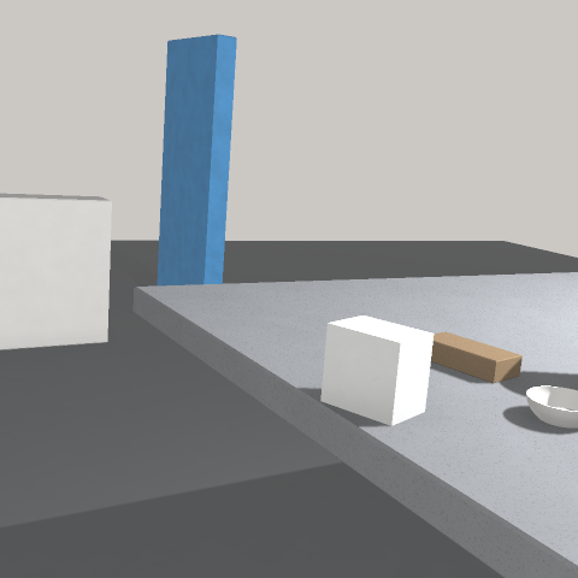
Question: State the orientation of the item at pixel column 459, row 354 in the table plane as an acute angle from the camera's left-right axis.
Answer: about 51 degrees

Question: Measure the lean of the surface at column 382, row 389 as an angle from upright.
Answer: about 0 degrees

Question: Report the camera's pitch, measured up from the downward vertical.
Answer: about 78 degrees

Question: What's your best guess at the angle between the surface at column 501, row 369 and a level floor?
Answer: about 89 degrees

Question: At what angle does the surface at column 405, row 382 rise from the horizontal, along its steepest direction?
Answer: about 90 degrees

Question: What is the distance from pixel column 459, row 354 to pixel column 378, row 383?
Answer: about 15 centimetres

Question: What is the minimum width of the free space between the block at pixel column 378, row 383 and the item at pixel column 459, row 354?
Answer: about 10 centimetres

